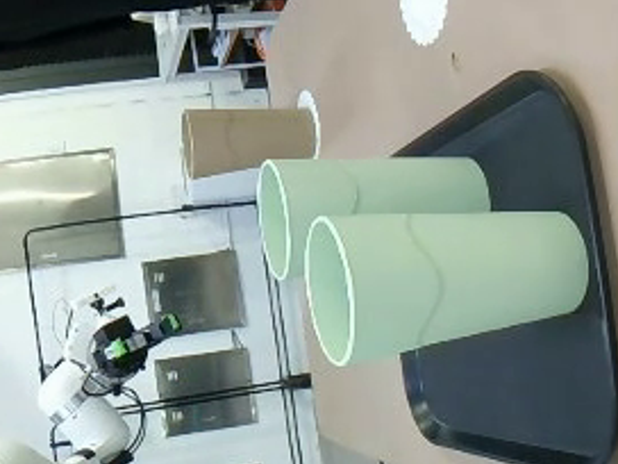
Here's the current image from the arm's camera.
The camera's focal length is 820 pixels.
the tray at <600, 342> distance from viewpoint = 46.7cm.
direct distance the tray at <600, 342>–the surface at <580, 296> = 3.6cm.
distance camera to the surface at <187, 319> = 418.8cm.
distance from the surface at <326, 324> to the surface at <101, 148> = 397.5cm.
